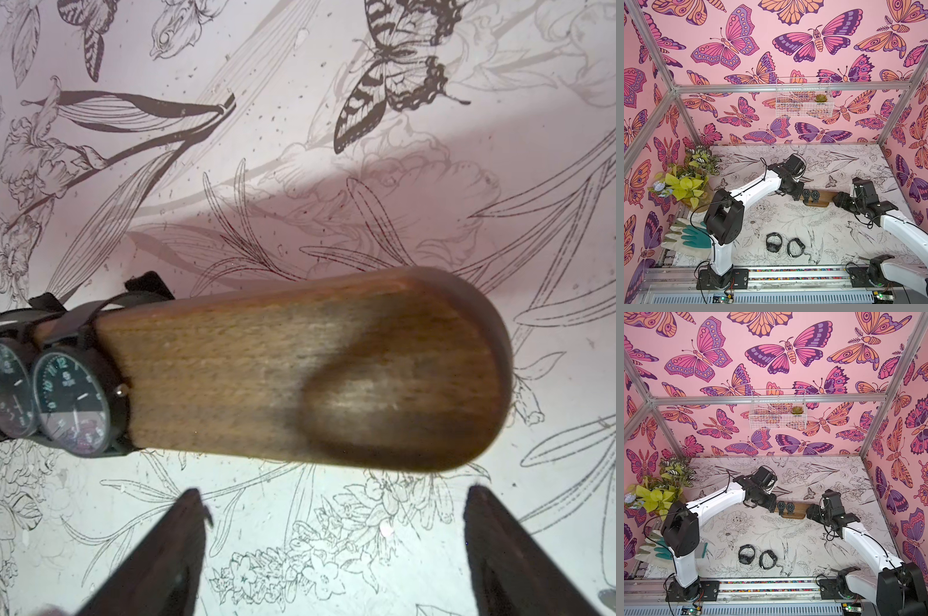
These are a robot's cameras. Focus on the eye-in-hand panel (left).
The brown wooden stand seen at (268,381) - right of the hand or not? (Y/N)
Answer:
N
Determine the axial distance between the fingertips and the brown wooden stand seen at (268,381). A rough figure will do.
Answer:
~3 cm
